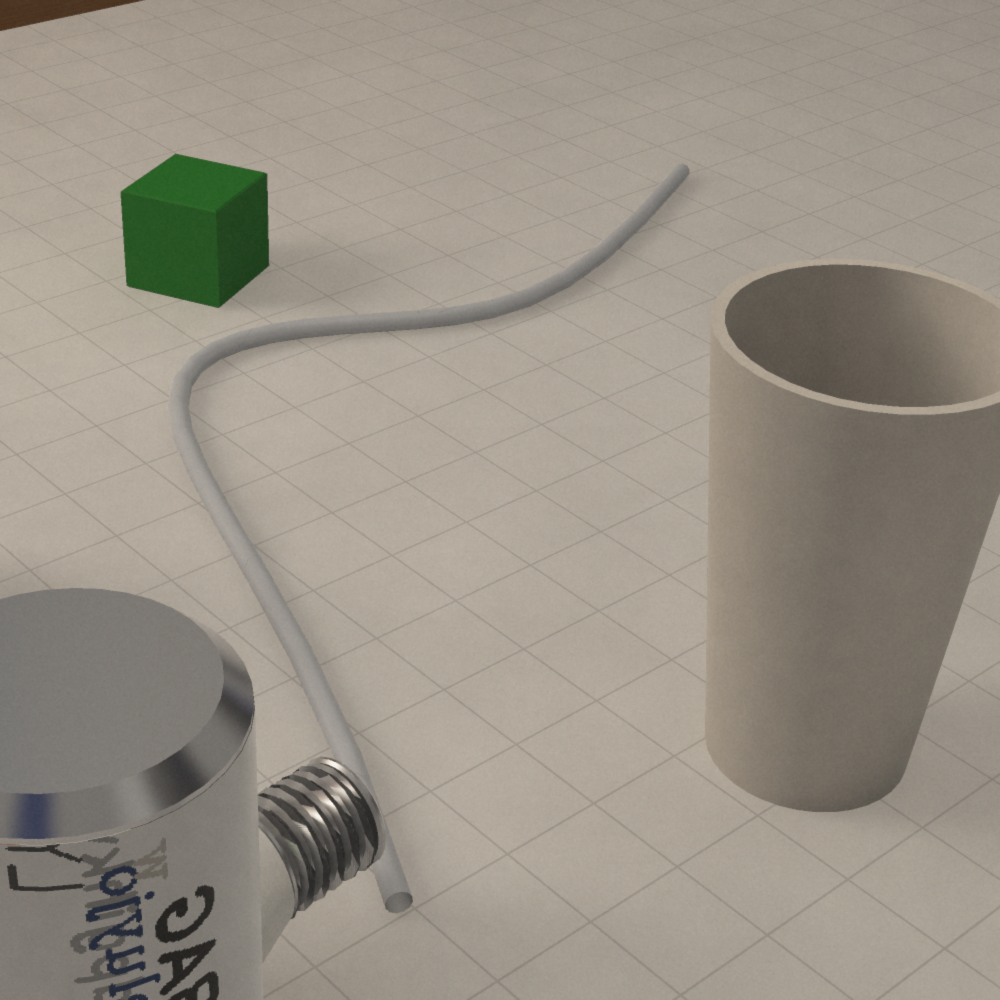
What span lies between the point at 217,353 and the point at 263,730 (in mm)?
182

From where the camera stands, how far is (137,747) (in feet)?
0.83

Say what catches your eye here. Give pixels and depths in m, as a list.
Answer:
- cube [195, 229]: 0.634 m

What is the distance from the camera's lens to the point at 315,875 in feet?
1.28

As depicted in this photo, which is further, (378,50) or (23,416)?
(378,50)

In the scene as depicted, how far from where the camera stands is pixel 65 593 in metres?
0.28

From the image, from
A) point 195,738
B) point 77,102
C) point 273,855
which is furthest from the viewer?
point 77,102

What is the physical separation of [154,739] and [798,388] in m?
0.18

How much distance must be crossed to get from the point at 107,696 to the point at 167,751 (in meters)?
0.01

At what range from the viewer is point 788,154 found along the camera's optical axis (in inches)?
30.80

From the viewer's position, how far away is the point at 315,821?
391 millimetres

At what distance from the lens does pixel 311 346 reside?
2.059 ft

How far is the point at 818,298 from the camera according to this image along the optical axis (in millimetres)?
438

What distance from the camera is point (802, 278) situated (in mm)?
434

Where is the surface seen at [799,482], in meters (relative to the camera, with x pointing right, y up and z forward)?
(0.061, 0.004, 0.395)

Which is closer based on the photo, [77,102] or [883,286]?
[883,286]

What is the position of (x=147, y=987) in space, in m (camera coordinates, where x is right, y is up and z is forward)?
(-0.048, -0.067, 0.264)

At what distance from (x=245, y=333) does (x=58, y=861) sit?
0.39m
